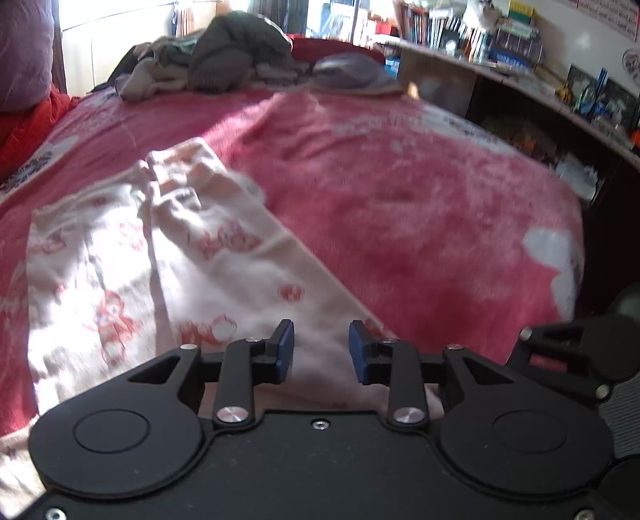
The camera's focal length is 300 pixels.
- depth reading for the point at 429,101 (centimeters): 110.7
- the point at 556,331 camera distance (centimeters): 12.7
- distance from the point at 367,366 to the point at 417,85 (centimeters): 137.6
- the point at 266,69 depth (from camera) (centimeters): 60.8
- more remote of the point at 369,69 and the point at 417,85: point at 417,85
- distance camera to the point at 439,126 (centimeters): 48.8
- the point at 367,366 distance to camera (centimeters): 9.4
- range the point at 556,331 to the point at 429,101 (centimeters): 126.2
